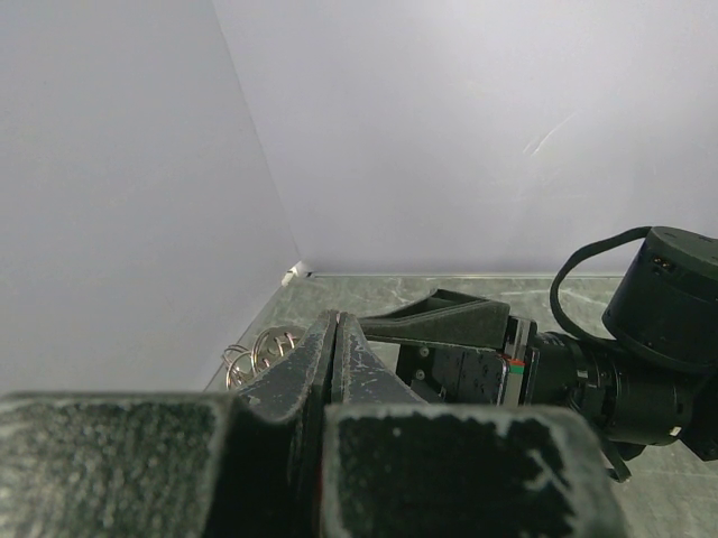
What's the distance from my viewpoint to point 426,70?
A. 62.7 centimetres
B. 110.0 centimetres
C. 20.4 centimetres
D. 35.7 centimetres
A
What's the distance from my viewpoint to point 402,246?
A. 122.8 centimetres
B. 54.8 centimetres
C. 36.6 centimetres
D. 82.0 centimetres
D
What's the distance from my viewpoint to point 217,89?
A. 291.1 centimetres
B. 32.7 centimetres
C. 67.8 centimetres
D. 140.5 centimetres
C
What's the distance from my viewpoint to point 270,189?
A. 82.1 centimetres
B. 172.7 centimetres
A
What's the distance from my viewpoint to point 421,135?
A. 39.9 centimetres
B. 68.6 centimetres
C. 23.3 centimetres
B
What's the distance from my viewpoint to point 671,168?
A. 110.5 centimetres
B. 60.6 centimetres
B
